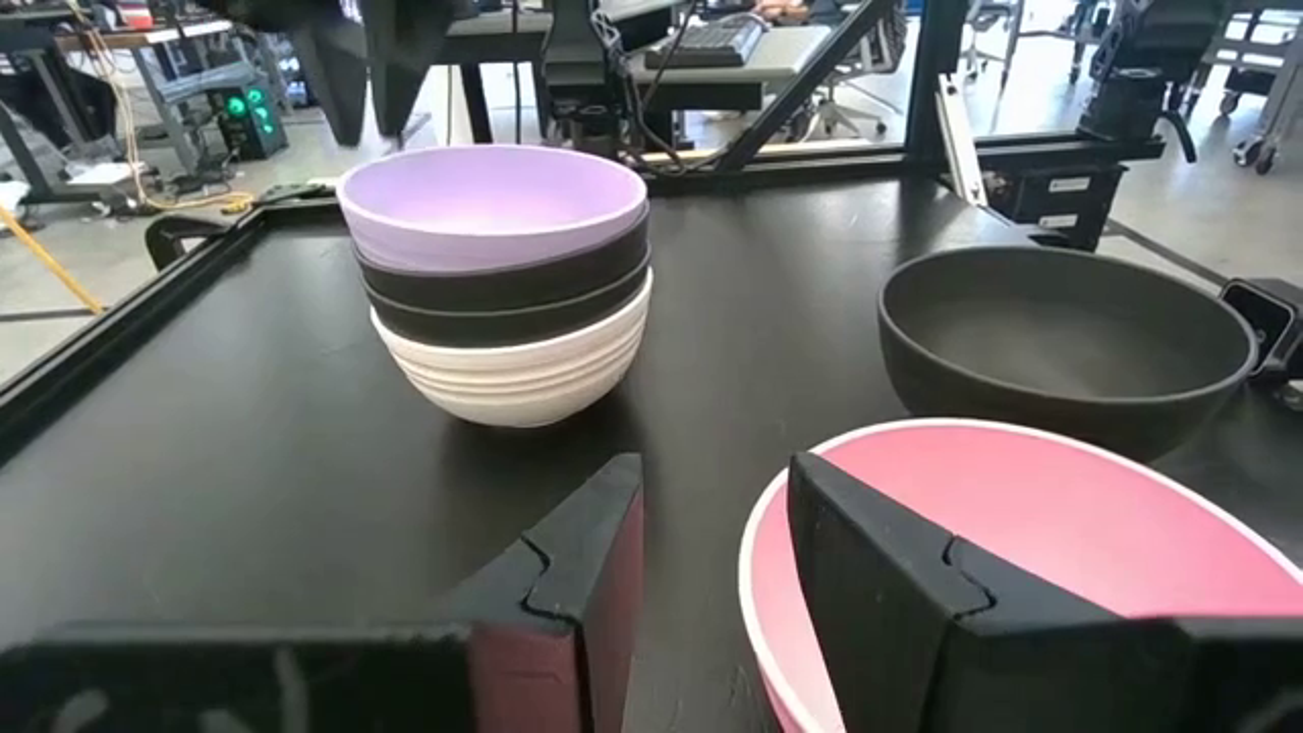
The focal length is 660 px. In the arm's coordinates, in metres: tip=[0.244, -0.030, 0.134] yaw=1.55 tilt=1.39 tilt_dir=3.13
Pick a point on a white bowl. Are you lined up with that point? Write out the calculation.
White bowl: pixel (512, 361)
Spot straight below the gripper: below the image
Error right in the image: about -0.080 m
Error up in the image: about 0.174 m
Image right, in the arm's axes = (cos(yaw), sin(yaw)) = (cos(1.55), sin(1.55)) = (0.021, 1.000)
Image up, in the arm's axes = (-sin(yaw), cos(yaw)) = (-1.000, 0.021)
Move = error right * image right + error up * image up = -0.080 * (0.021, 1.000) + 0.174 * (-1.000, 0.021) = (-0.176, -0.076) m
New position = tip + move = (0.244, -0.030) + (-0.176, -0.076) = (0.068, -0.106) m
Length of the move = sqrt((-0.176)^2 + (-0.076)^2) = 0.192 m
Lined up (within 0.02 m)? 0.192 >= 0.02, so no
